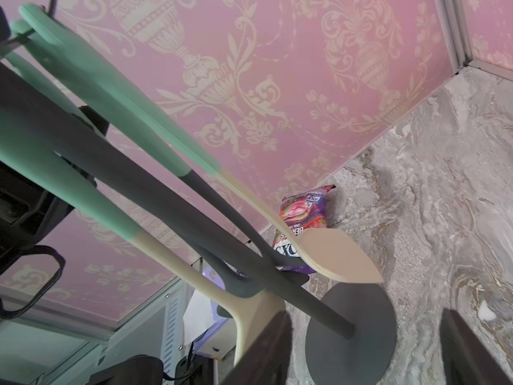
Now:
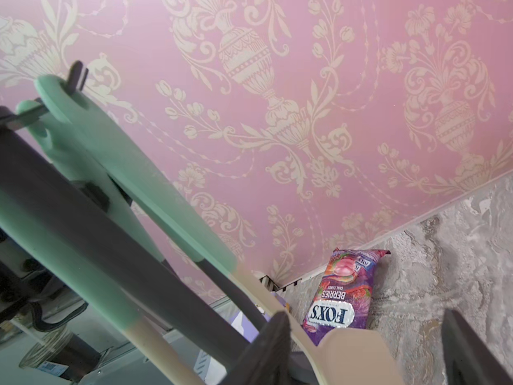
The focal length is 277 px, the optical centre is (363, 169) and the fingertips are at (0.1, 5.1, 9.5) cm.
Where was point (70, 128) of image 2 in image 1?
[63, 50]
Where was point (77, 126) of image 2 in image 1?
[70, 47]
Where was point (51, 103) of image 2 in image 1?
[40, 26]
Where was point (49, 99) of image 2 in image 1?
[37, 22]
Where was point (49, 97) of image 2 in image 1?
[37, 21]
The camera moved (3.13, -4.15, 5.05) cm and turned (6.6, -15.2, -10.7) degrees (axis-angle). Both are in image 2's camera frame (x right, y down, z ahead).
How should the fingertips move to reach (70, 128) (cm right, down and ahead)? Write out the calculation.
In image 1: (63, 50)
Lens distortion: small
Without the rotation = (63, 50) rotated by (-6.6, 15.2, 10.7) degrees = (214, 69)
Shift in x = 214 - 70 = 144 px
Pixels from centre = 214 - 363 = -149 px
Depth = (focal length * move right - pixels from centre * move ahead) / shift = (277 * 3.13 - (-149) * 5.05) / 144 = (867.01 - (-752.45)) / 144 = 1619.46 / 144 = 11.2 cm
Right of the camera ≈ -11.9 cm
Down from the camera ≈ -1.5 cm
From the fingertips = (right, down, depth) - fingertips = (-11.9, -1.5, 11.2) - (0.1, 5.1, 9.5) = (-12.0, -6.6, 1.7) cm
Between the fingers? no
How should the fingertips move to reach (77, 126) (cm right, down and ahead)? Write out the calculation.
In image 1: (70, 47)
Lens distortion: small
Without the rotation = (70, 47) rotated by (-6.6, 15.2, 10.7) degrees = (219, 68)
Shift in x = 219 - 77 = 142 px
Pixels from centre = 219 - 363 = -144 px
Depth = (focal length * move right - pixels from centre * move ahead) / shift = (277 * 3.13 - (-144) * 5.05) / 142 = (867.01 - (-727.2)) / 142 = 1594.21 / 142 = 11.2 cm
Right of the camera = (x - centre x) * depth / focal length = (77 - 363) * 11.2 / 277 = -11.6 cm
Down from the camera = (y - centre y) * depth / focal length = (126 - 169) * 11.2 / 277 = -1.7 cm
From the fingertips = (right, down, depth) - fingertips = (-11.6, -1.7, 11.2) - (0.1, 5.1, 9.5) = (-11.7, -6.8, 1.7) cm
Between the fingers? no
